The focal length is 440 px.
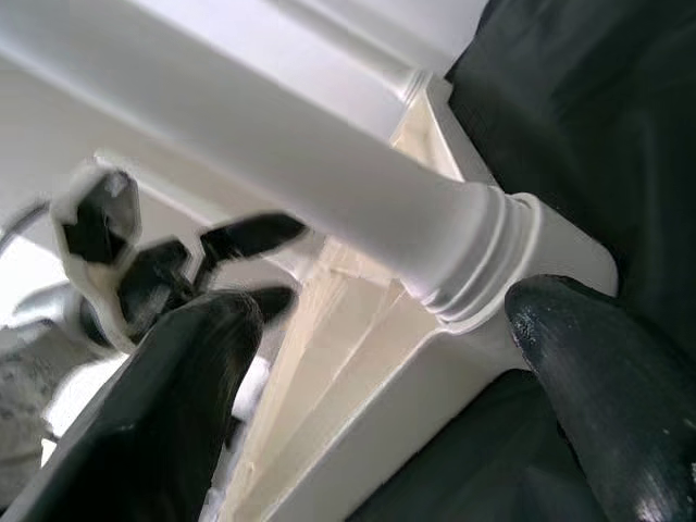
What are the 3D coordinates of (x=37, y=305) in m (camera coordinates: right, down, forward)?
(-0.219, 0.035, 0.307)

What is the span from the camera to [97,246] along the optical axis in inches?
8.80

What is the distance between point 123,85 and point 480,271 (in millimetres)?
147

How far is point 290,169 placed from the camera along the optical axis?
16.4cm

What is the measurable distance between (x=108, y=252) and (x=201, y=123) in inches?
4.25

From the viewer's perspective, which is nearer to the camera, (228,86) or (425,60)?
(228,86)

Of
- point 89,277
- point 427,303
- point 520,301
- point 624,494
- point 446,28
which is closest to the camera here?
point 624,494

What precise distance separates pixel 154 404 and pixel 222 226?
10.14 inches

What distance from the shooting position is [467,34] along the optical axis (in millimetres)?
559

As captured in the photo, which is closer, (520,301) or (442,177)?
(520,301)

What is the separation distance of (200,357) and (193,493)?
2.1 centimetres

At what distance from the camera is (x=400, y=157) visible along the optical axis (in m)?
0.170

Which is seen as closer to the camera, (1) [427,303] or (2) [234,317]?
(2) [234,317]

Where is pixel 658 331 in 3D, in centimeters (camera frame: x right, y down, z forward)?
(4.9, 1.2, 7.0)

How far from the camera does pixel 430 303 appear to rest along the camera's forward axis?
0.164m

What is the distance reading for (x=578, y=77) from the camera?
22.1 centimetres

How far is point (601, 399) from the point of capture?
0.068m

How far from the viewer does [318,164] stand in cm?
16.3

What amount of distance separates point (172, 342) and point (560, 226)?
0.130 m

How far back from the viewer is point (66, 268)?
0.730ft

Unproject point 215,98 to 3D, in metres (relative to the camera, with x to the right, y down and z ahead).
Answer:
(-0.050, -0.059, 0.164)

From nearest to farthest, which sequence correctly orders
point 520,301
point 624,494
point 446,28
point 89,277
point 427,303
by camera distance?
point 624,494 < point 520,301 < point 427,303 < point 89,277 < point 446,28

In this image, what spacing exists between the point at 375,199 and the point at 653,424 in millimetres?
117
